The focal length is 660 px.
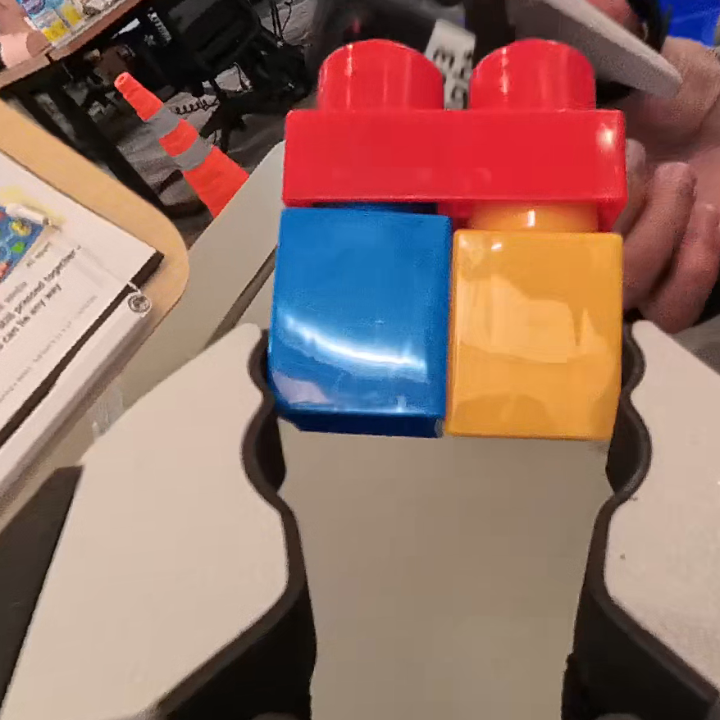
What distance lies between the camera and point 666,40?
23.5 centimetres

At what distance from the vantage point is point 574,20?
0.161 meters

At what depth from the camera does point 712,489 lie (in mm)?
79

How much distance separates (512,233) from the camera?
11.5 cm

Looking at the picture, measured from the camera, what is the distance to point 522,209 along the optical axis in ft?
0.385

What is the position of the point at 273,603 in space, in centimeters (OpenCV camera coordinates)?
(-0.8, 2.6, 7.2)

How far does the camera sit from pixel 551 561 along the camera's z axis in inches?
12.10

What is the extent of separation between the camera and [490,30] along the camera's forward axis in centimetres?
16.9

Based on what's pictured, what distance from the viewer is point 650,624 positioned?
6.4 centimetres

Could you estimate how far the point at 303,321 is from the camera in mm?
118

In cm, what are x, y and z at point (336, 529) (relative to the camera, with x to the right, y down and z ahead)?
(-0.9, 10.1, 39.7)

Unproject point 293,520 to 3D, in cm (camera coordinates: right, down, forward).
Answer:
(-0.7, 2.0, 8.3)
